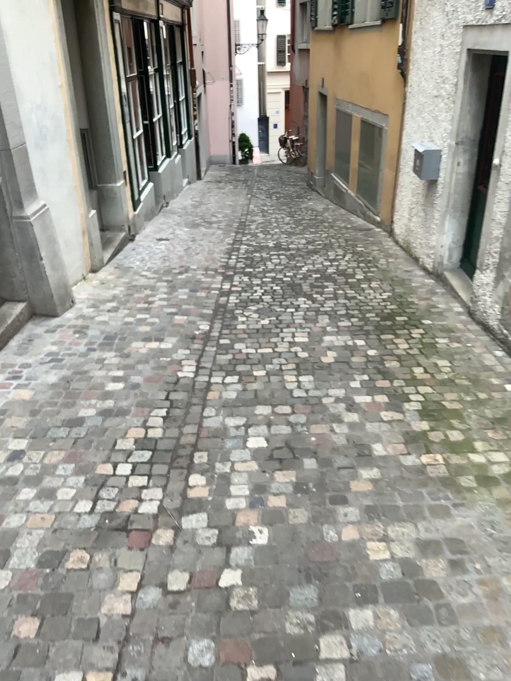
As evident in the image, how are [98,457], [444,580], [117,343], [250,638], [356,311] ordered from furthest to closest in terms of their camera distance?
[356,311], [117,343], [98,457], [444,580], [250,638]

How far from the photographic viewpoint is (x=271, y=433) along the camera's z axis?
293 centimetres

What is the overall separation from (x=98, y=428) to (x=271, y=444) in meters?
0.91

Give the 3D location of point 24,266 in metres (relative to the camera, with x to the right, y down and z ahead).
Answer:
(-1.73, -0.50, 4.29)

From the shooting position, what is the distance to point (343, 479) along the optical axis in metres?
2.54

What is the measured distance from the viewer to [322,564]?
2.08 m

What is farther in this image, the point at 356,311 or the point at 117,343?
the point at 356,311

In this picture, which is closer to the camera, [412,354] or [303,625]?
[303,625]

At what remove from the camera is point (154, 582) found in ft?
6.65

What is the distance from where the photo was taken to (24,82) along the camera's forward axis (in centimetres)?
426

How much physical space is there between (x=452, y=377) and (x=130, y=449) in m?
1.94

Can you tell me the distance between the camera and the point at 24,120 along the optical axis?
13.5ft

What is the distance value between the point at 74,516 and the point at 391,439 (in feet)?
4.95

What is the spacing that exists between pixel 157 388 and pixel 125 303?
1608mm

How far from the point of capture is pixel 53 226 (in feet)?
15.2

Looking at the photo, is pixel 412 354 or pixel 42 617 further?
pixel 412 354

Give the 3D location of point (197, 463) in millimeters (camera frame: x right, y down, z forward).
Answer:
(-272, 615, 2707)

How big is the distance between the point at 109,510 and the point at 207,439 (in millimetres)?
673

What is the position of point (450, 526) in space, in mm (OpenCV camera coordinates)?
(757, 751, 2217)

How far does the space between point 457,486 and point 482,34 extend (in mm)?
3467

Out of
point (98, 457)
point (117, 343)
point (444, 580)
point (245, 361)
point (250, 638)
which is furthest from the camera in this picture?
point (117, 343)

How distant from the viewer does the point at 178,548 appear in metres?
2.18

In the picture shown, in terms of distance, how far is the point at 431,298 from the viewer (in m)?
4.98
